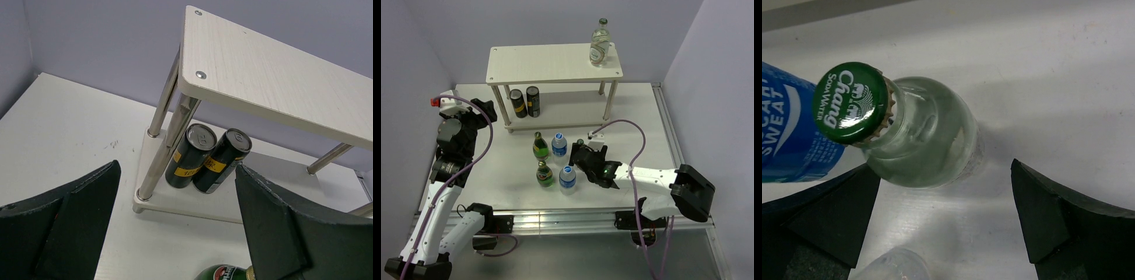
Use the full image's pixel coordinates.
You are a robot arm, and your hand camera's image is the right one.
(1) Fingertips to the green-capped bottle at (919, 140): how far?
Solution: approximately 58 millimeters
